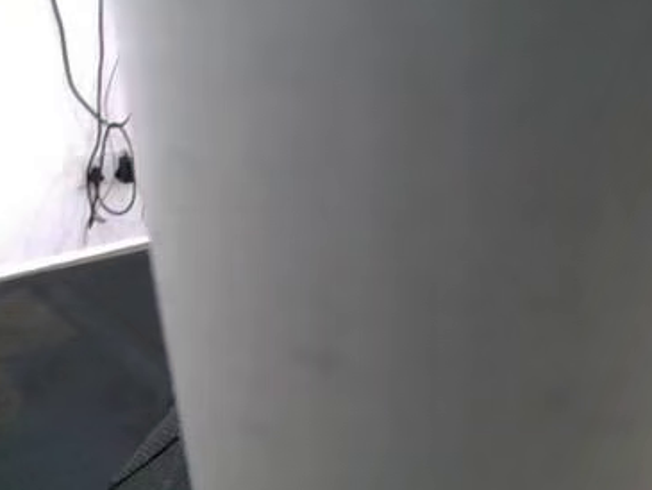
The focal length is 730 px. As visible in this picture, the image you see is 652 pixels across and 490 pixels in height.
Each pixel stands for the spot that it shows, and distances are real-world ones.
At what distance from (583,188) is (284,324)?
22 mm

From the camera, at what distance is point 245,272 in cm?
5.0

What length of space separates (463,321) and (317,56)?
0.063ft

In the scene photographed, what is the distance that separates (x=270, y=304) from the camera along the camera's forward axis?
5.0 centimetres

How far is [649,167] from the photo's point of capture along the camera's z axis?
4.3cm

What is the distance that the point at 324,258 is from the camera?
1.87 inches

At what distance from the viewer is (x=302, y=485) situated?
5.5 centimetres

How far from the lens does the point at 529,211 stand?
0.044 meters

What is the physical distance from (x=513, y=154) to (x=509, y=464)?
0.073 feet

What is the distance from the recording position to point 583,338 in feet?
0.153

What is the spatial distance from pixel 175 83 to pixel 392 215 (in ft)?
0.057

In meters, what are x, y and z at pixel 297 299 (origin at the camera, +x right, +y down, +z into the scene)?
(-0.002, 0.004, 0.049)

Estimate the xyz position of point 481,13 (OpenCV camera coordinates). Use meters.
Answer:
(0.009, -0.014, 0.042)

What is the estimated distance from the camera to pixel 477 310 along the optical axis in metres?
0.046

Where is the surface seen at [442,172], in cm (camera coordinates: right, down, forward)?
(0.7, -0.4, 4.4)

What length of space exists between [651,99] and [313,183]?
21 mm

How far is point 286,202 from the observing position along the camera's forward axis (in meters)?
0.047
